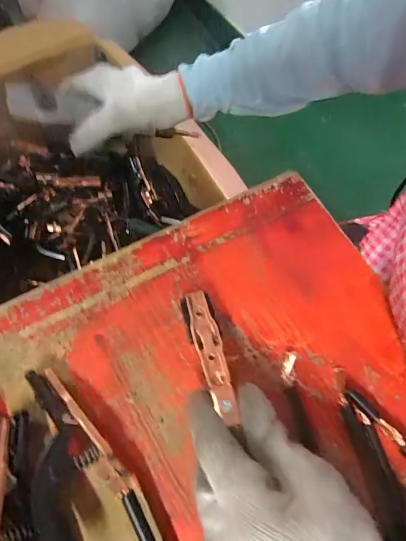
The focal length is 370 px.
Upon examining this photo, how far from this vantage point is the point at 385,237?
0.31 meters

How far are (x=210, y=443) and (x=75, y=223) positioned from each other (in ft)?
1.54

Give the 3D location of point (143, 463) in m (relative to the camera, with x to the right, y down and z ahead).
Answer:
(-0.042, 0.132, 0.266)

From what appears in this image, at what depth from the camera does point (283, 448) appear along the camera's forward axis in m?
0.21

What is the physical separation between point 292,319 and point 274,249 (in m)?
0.06

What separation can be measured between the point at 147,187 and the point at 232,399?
1.419ft

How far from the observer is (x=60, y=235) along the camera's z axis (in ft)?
1.98

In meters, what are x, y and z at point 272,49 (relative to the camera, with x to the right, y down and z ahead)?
(0.064, -0.202, 0.332)

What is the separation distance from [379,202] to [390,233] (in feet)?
2.99

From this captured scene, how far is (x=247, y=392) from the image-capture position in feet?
0.76

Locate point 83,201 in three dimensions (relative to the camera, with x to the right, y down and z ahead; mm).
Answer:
(-189, -110, 574)

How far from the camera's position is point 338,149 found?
39.92 inches

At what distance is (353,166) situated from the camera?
1053mm

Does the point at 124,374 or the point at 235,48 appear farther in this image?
the point at 235,48

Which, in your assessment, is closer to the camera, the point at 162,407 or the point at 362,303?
the point at 162,407

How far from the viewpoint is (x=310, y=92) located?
354 millimetres

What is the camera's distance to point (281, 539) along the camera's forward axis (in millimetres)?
171

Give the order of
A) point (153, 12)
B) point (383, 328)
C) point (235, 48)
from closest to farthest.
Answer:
point (383, 328), point (235, 48), point (153, 12)

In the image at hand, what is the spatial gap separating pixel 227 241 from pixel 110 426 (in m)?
0.17

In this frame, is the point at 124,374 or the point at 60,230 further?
the point at 60,230

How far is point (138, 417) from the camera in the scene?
0.898 ft

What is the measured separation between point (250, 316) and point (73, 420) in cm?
14.8

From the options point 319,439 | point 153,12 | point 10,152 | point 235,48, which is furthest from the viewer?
point 153,12
